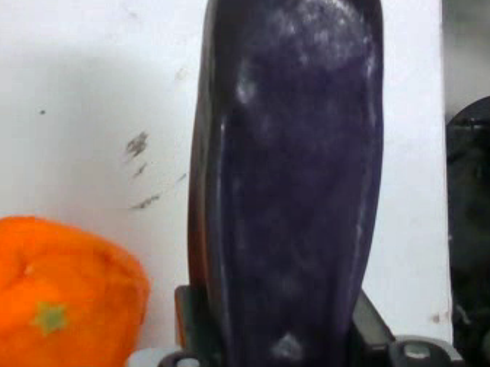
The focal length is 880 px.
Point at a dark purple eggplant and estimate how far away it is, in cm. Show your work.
Position in the image: (288, 136)
Opposite edges: (191, 187), (375, 205)
Size in pixels = sqrt((375 - 191)**2 + (205 - 187)**2) = 185 px
True size ~ 3.6 cm
Distance from the camera = focal length * true size / size in pixels = 880 * 3.6 / 185 = 17.1 cm
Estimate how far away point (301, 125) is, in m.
0.16
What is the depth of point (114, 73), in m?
0.30
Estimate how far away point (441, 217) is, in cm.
30.5
